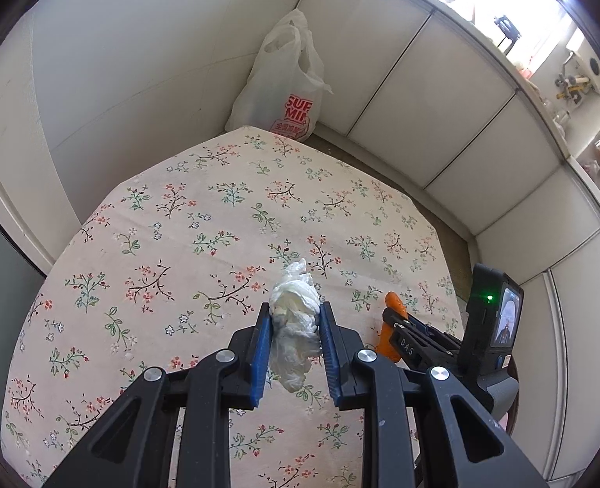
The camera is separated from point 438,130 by 0.722 meters.
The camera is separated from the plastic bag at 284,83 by 0.596 meters.
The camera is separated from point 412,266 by 0.377 meters.
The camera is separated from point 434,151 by 0.792 meters.
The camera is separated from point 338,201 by 0.380 meters.
